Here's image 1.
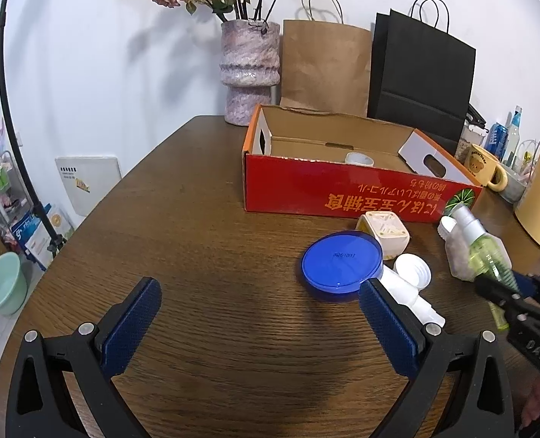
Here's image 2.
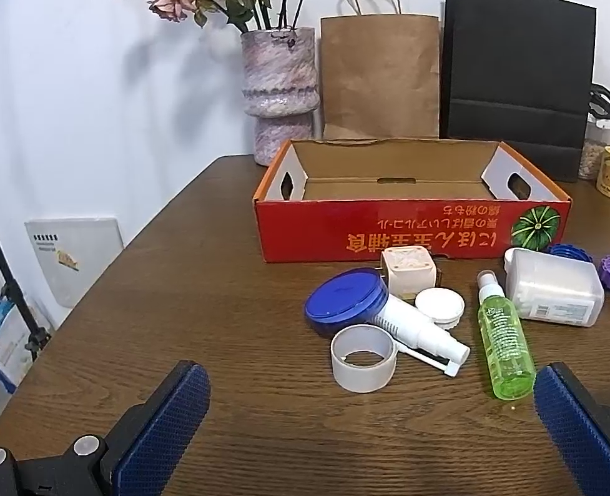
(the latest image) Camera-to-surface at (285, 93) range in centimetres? Maybe 57.3 centimeters.
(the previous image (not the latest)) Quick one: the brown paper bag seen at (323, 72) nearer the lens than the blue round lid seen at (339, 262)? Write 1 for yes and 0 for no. 0
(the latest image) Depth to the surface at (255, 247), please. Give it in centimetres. Somewhere near 42.8 centimeters.
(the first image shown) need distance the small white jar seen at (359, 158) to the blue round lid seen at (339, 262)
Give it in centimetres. It's about 22.8 centimeters.
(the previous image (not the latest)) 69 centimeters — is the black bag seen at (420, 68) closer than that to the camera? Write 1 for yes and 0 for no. 1
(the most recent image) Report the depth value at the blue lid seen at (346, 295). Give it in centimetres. Somewhere near 29.0 centimeters.
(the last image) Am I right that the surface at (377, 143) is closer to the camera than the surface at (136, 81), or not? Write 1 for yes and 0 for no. 1
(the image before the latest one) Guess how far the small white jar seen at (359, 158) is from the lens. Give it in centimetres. Approximately 33.8 centimeters.
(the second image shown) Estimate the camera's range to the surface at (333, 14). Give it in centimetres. 59.8 centimeters.
